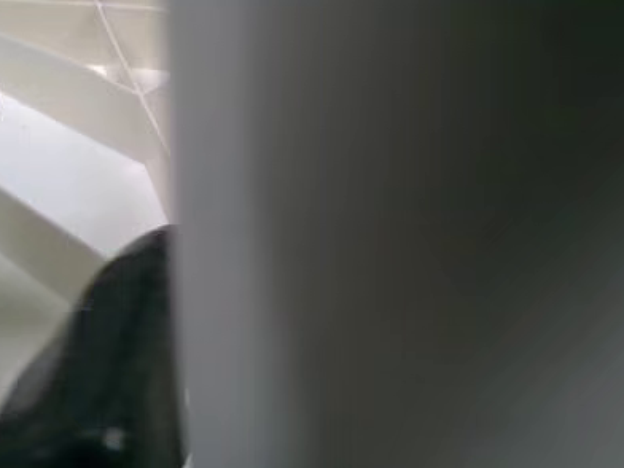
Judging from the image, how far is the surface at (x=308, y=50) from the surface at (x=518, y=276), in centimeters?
2.6 cm.
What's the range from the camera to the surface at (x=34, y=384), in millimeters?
64 mm.
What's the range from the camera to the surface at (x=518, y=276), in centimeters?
5.7 cm.
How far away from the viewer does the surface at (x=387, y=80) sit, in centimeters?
5.0 cm.
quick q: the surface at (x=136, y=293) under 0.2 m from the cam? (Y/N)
Y.
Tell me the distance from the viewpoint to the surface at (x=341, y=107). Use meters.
0.052 m.
